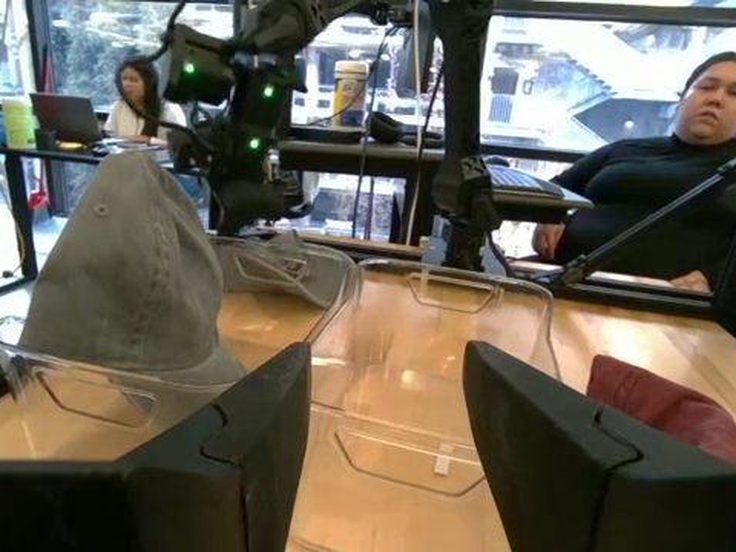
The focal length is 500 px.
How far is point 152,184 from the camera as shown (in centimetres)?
28.4

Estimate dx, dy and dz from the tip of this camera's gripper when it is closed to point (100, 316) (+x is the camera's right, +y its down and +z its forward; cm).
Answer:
(-14.4, 0.1, 14.3)

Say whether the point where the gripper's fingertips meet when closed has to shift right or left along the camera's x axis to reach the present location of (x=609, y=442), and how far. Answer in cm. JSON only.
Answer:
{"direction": "right", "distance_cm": 2.7}

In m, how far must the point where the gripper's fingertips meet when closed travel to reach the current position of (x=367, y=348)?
0.422

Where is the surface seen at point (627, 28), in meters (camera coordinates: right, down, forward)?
(1.489, -1.424, 2.943)

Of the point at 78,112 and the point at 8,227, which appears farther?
the point at 8,227

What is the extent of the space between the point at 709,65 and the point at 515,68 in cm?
196.1

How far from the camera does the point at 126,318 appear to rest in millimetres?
260

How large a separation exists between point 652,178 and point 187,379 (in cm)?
148.7

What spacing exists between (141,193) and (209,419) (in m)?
0.256

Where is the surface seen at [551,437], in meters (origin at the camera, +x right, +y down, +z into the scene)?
(0.025, 0.022, 0.070)

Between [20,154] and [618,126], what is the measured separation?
3.260 metres

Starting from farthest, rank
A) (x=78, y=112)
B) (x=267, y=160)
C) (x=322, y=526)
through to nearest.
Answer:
(x=78, y=112) → (x=267, y=160) → (x=322, y=526)

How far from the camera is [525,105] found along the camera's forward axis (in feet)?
10.396

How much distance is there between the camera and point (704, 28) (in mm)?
2883

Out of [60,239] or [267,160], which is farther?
[267,160]

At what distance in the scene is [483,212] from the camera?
72.4cm

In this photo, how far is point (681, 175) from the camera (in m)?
1.379

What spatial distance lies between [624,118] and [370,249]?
2.886 meters

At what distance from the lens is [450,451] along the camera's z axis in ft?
1.249

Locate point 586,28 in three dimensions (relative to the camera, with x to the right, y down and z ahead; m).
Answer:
(1.272, -1.447, 2.979)

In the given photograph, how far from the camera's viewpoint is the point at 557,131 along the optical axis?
318.4 centimetres

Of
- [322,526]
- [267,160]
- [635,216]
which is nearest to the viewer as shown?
[322,526]

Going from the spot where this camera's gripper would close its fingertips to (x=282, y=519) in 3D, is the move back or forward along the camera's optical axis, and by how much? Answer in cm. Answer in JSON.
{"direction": "back", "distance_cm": 2.9}

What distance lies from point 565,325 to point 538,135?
286.0 centimetres

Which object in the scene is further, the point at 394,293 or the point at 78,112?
the point at 78,112

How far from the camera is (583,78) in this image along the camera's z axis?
3068 mm
